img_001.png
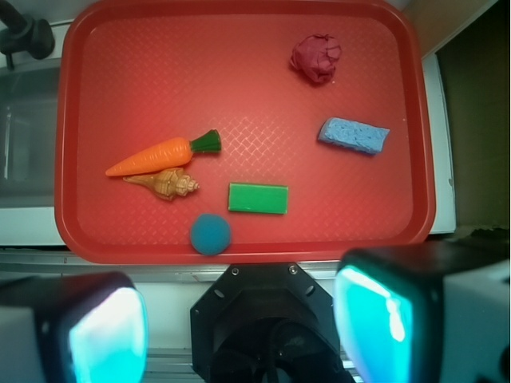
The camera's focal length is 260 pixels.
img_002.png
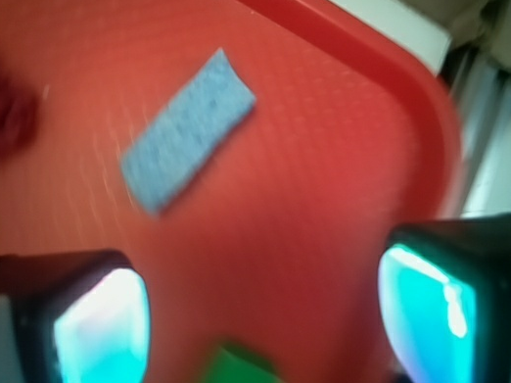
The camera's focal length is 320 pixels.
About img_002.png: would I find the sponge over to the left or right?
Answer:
left
